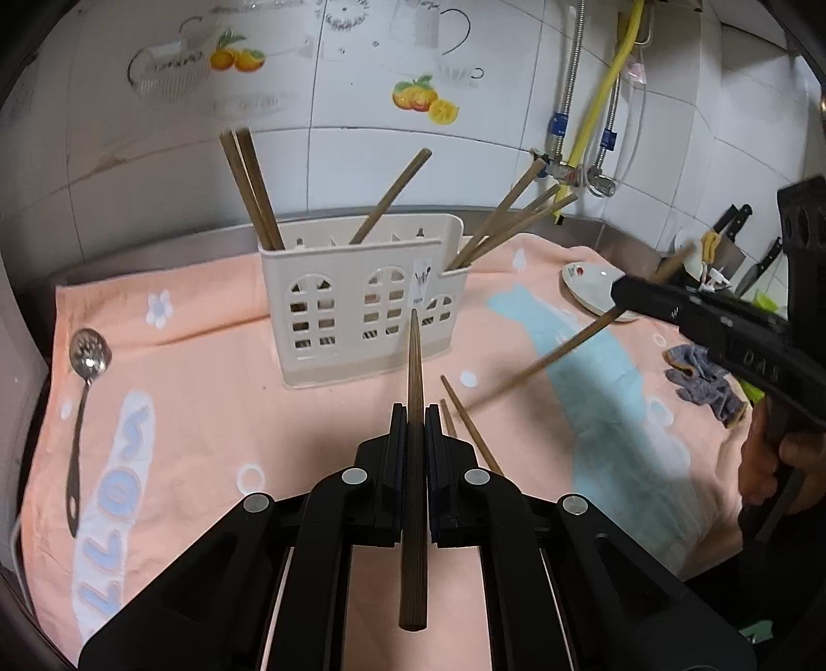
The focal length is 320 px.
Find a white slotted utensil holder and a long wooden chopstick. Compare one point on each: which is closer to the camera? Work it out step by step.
White slotted utensil holder: at (339, 299), depth ≈ 25.0 cm
Long wooden chopstick: at (463, 413), depth ≈ 29.1 cm
Compare the depths: 25.0 < 29.1
Closer to the camera: white slotted utensil holder
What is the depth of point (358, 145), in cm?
33.9
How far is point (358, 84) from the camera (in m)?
0.29
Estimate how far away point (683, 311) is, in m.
0.11
